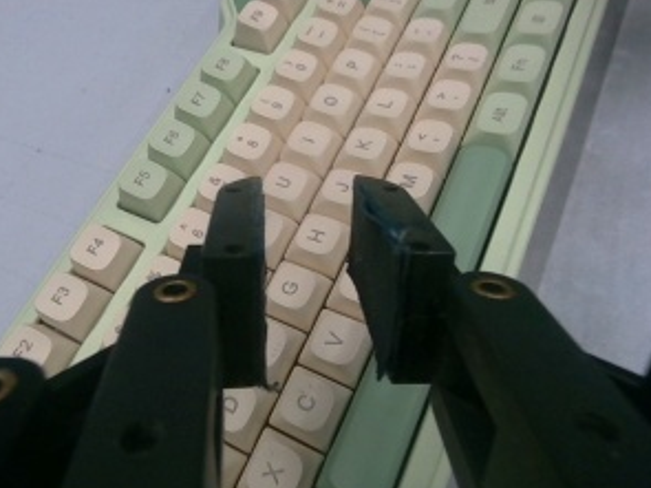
1. what is distance of point [409, 140] to the camera
Use centimeters.
Approximately 16.4 cm.
2. I want to know how far point [299, 12] is from the camera. Use centimeters.
Approximately 20.3 cm.
3. Can you tell if point [310, 34] is more than 10 cm away from the camera? Return a boolean.
True
4. What's the z-distance of point [517, 85] from the camera in centimeters?
Approximately 17.0 cm.
5. How much distance separates the camera from point [80, 164] in centimeters?
Approximately 22.3 cm.
6. Out of point [243, 29] and point [479, 144], which is closer in?
Point [479, 144].
7. Tell me the distance between point [243, 29] and point [517, 85]. Use centimeters.
Approximately 10.6 cm.
